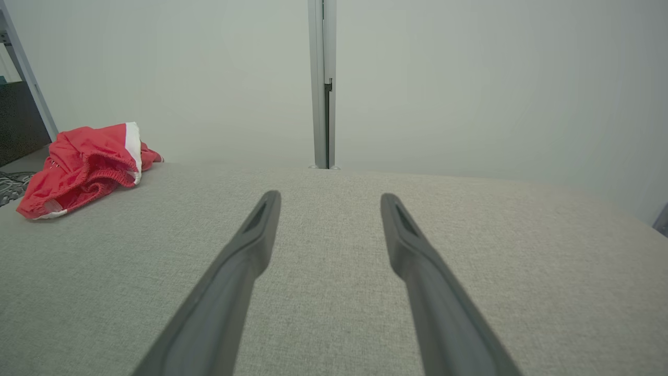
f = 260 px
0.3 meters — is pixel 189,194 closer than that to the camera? No.
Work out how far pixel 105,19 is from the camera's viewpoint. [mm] 704 millimeters.
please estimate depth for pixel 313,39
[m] 0.65 meters.
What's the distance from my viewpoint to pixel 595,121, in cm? 61 centimeters.
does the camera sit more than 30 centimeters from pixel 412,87 Yes.
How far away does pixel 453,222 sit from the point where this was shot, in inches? 13 inches.
